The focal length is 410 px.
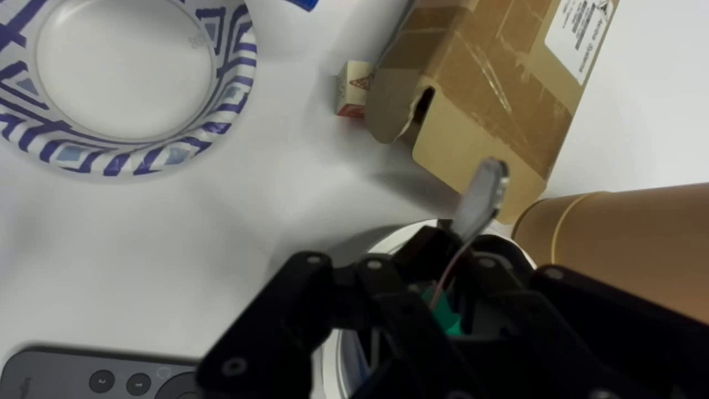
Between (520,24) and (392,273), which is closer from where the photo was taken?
(392,273)

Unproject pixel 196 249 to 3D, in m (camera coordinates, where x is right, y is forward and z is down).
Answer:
(-0.103, 0.260, 0.031)

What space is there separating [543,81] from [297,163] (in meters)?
0.176

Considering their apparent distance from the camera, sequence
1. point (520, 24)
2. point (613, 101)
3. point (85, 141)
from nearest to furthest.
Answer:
point (85, 141) < point (520, 24) < point (613, 101)

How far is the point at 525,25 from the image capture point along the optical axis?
0.265 metres

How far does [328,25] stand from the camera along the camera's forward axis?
296 millimetres

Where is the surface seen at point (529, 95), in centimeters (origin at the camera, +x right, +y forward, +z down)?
(11.3, 26.8, -7.0)

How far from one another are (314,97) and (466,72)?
0.107 meters

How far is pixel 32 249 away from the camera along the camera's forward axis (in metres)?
0.236

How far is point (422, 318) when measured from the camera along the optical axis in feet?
0.307

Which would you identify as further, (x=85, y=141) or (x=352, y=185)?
(x=352, y=185)

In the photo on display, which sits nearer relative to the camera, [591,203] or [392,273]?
[392,273]

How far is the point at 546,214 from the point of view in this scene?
29.9 cm

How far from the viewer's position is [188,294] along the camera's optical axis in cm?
25.7

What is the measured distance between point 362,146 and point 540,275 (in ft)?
0.636

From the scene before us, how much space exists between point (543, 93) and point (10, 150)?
33.2 cm

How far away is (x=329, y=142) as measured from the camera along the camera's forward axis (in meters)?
0.290

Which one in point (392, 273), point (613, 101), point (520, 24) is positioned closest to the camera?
point (392, 273)

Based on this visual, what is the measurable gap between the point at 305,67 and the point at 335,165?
2.89 inches

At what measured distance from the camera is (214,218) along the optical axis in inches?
10.42

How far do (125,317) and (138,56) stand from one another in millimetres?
163

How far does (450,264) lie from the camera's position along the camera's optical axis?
14.1 centimetres

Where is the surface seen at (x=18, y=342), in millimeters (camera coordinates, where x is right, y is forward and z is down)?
(-193, 231, 80)
